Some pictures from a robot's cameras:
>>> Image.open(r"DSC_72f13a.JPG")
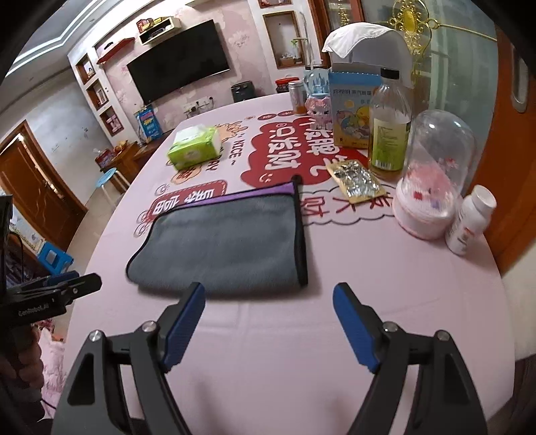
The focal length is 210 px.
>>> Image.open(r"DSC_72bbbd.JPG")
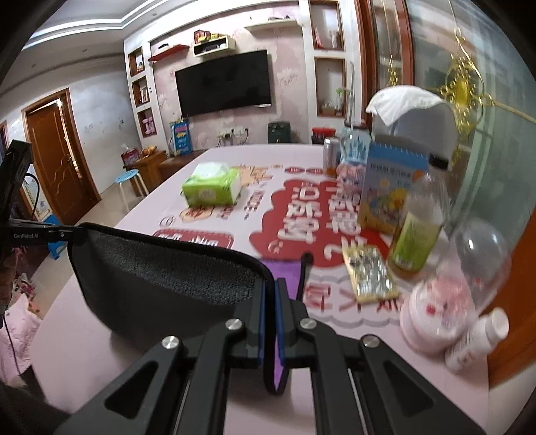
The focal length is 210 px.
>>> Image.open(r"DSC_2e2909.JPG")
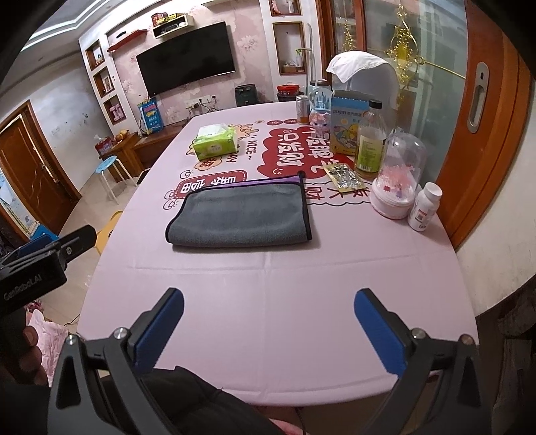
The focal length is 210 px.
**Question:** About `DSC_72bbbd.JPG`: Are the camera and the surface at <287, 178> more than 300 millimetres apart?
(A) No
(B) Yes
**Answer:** (B)

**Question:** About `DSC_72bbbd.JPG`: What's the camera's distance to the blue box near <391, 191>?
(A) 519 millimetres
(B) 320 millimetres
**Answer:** (B)

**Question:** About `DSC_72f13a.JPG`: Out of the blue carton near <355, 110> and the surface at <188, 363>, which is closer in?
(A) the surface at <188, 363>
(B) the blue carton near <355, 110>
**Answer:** (A)

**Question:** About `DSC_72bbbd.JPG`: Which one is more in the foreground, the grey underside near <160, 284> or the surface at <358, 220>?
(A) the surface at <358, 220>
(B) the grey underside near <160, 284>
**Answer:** (B)

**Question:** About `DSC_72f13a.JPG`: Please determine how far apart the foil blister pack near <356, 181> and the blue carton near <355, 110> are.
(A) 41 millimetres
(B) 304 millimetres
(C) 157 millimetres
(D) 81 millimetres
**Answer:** (C)

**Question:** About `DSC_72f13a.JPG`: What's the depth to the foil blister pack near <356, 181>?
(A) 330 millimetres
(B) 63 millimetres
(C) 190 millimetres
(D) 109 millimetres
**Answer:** (A)

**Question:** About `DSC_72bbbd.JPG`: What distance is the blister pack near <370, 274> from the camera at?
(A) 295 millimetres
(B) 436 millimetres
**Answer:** (A)

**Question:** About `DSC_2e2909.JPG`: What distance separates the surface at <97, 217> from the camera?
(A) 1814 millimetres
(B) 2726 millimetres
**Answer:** (A)

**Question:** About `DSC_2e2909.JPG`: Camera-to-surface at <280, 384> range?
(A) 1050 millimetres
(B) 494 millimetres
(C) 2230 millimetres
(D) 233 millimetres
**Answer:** (D)

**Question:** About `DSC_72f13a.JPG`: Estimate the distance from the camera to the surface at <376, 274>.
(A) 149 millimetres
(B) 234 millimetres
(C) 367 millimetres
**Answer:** (B)

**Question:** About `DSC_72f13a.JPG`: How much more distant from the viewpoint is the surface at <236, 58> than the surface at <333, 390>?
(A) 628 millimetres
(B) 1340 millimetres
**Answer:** (B)

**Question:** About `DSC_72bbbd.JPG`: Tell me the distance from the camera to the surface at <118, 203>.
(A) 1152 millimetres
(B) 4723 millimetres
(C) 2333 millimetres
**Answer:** (C)

